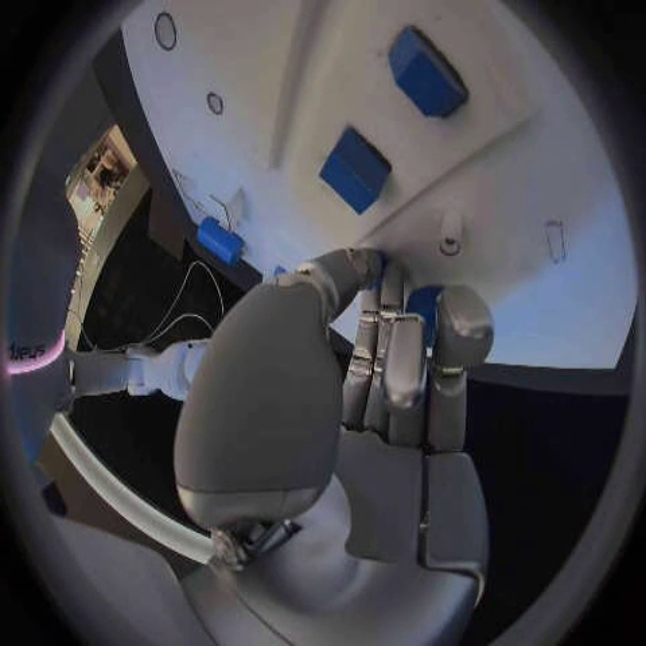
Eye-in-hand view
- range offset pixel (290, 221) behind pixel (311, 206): 2.7 cm
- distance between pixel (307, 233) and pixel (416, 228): 8.6 cm
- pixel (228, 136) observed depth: 8.3 cm
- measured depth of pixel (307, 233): 14.2 cm
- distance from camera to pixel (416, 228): 8.6 cm
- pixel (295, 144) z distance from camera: 7.8 cm
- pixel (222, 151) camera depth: 9.6 cm
